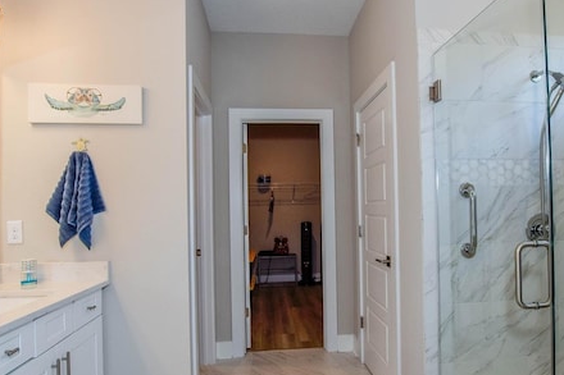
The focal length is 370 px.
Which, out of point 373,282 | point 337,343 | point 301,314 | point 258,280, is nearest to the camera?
point 373,282

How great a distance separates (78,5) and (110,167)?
2.99 feet

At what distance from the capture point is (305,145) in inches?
255

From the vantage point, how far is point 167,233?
81.4 inches

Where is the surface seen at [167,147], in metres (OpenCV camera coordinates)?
(-0.63, -0.22, 2.09)

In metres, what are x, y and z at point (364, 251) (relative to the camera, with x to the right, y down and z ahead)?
(0.65, 0.50, 2.79)

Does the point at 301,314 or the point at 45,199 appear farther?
the point at 301,314

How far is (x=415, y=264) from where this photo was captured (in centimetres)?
185

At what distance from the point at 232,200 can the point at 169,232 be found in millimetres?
1090

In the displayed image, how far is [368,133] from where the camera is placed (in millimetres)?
2710

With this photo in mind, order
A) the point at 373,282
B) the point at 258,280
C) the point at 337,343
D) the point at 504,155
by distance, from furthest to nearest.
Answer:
1. the point at 258,280
2. the point at 337,343
3. the point at 373,282
4. the point at 504,155

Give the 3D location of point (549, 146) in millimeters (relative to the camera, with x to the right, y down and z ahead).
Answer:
(1230, -187, 1617)

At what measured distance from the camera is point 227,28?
321 cm

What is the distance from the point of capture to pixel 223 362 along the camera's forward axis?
9.66 feet

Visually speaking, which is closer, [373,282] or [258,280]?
[373,282]

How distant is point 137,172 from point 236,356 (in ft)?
6.01

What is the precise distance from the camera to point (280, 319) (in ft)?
13.3

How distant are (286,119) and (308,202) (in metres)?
3.35

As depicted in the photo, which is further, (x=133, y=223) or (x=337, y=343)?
(x=337, y=343)

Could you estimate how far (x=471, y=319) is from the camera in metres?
1.76

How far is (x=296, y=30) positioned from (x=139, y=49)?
1.53 m

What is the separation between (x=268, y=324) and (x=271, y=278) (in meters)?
2.19

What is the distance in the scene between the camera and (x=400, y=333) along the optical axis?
2.04 m
